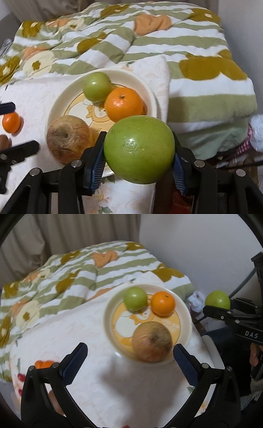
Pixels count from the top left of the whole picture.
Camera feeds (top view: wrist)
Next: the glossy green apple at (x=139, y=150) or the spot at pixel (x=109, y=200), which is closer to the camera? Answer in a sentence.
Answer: Of the spot at pixel (x=109, y=200) and the glossy green apple at (x=139, y=150), the one nearer the lens is the glossy green apple at (x=139, y=150).
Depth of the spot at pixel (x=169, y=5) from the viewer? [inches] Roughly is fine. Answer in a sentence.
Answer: The distance between the lens and the spot at pixel (x=169, y=5) is 33 inches.
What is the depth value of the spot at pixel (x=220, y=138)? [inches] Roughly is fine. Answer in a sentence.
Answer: The range from the camera to the spot at pixel (x=220, y=138) is 17 inches.
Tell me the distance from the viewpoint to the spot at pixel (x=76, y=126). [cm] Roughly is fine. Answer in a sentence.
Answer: The spot at pixel (x=76, y=126) is at a depth of 19 centimetres.
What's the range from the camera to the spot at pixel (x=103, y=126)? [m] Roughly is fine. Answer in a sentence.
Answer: The range from the camera to the spot at pixel (x=103, y=126) is 0.24 metres.
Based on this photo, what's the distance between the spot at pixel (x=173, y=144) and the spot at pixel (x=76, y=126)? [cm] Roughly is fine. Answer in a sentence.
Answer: A straight line from the spot at pixel (x=173, y=144) to the spot at pixel (x=76, y=126) would be 14 centimetres long.
